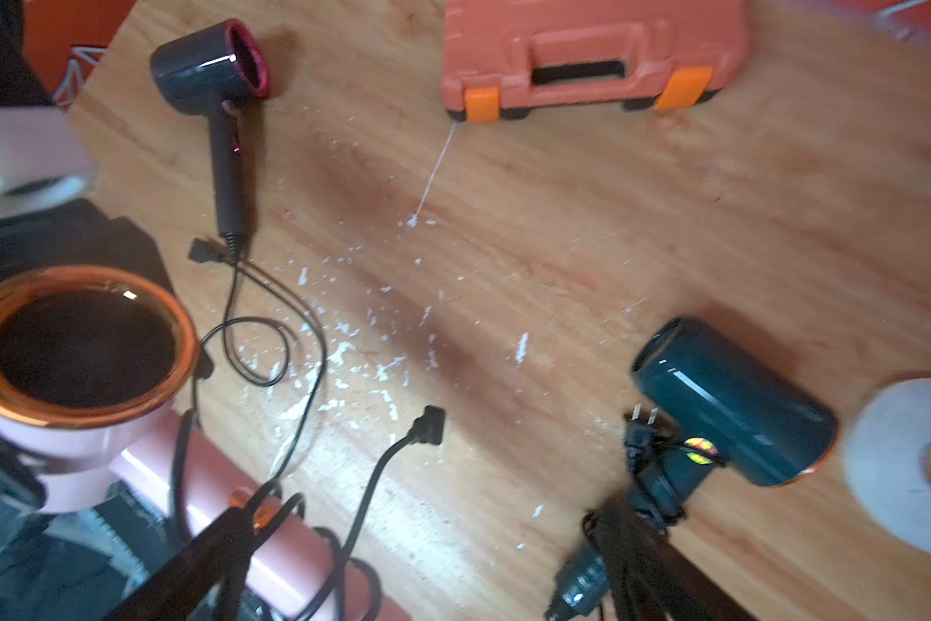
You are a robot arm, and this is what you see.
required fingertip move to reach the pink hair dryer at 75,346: left by 15.3 centimetres, then up by 0.7 centimetres, then forward by 7.1 centimetres
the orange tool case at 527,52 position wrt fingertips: right by 9.2 centimetres, then up by 14.3 centimetres, then forward by 35.4 centimetres
